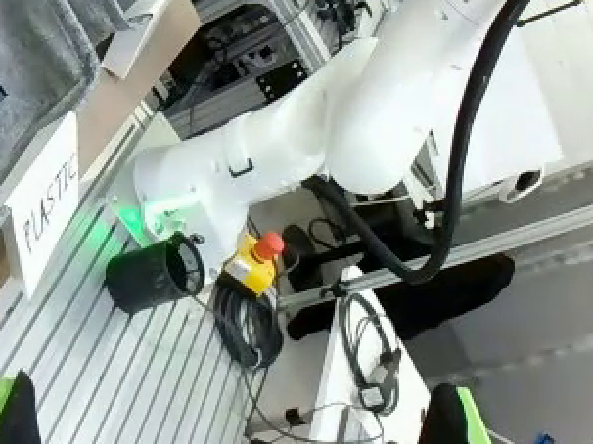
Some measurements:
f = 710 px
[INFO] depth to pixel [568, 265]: 4162 mm
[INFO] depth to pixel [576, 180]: 4550 mm
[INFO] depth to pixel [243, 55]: 2393 mm
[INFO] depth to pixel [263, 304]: 1185 mm
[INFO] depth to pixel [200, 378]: 1011 mm
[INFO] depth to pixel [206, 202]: 944 mm
